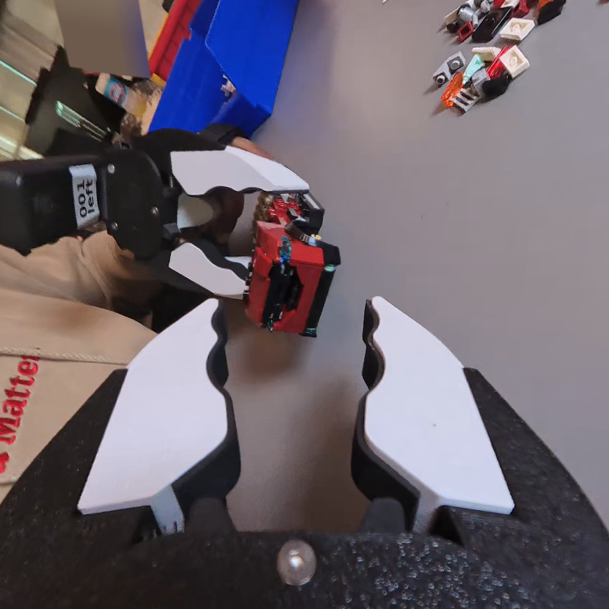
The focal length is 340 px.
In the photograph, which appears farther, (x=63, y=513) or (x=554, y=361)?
(x=554, y=361)

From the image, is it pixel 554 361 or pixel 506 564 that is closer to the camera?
pixel 506 564

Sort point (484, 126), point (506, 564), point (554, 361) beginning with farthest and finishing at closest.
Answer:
point (484, 126), point (554, 361), point (506, 564)

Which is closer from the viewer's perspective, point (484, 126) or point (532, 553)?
point (532, 553)

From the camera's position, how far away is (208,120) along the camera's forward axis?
24.02 inches

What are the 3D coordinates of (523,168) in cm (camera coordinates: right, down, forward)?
(10.2, -6.3, 16.5)

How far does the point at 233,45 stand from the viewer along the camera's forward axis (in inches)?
16.17

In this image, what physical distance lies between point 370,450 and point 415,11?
0.35m

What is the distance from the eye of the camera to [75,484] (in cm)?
6.1

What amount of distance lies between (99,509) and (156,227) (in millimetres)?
220

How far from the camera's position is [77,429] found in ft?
0.23

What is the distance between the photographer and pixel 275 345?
26.0 centimetres

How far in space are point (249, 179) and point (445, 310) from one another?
0.14 meters

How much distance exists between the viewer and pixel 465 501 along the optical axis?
6.0 centimetres

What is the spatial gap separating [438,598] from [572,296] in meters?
0.13

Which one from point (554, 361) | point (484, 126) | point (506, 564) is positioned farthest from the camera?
point (484, 126)

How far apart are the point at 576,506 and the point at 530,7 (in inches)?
9.93

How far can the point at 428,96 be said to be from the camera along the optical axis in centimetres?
23.5

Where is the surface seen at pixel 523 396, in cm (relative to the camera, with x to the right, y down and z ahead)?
(8.2, 3.5, 12.9)

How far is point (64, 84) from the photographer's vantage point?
3.72 m

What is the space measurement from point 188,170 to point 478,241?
0.590 ft

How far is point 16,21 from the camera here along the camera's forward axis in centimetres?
478.0

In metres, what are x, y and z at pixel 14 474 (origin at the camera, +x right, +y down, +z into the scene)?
(-0.177, 0.104, 0.197)
